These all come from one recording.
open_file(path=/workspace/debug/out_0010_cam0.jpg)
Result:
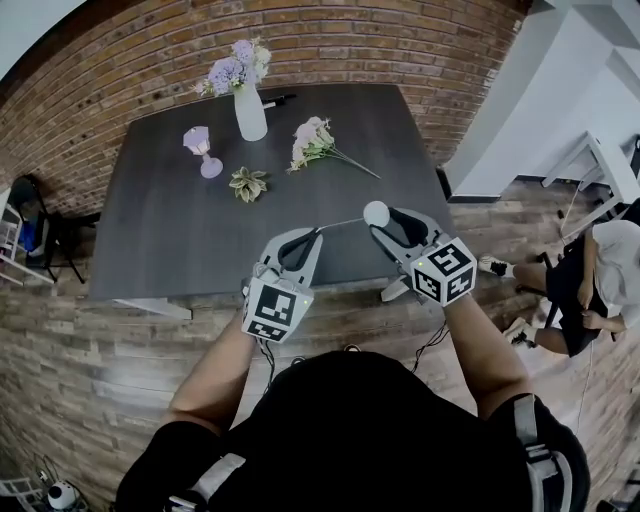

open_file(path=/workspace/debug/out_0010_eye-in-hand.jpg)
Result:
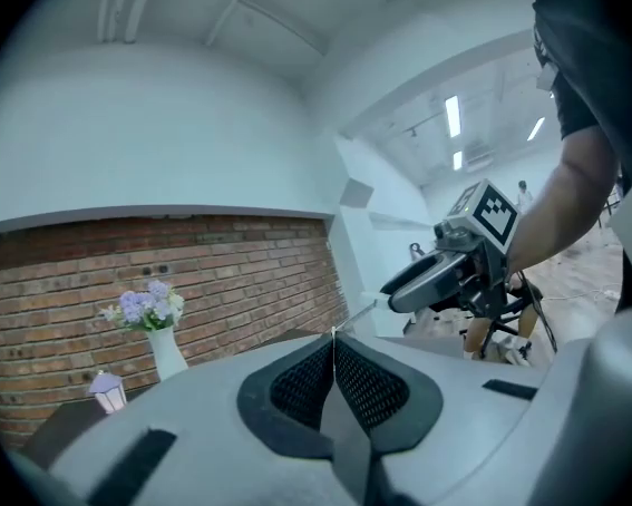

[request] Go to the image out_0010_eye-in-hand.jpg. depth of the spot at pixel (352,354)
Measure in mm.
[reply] Roughly 86 millimetres from the viewpoint.
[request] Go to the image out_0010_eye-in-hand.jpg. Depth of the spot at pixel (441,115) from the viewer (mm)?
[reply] Approximately 1817 millimetres.
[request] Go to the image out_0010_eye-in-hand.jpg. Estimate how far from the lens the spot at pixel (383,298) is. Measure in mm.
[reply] Approximately 188 millimetres.
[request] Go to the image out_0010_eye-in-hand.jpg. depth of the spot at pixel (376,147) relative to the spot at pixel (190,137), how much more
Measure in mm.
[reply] Close to 1995 millimetres.
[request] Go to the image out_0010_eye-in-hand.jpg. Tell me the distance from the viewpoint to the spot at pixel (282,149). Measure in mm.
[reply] Close to 1026 millimetres.
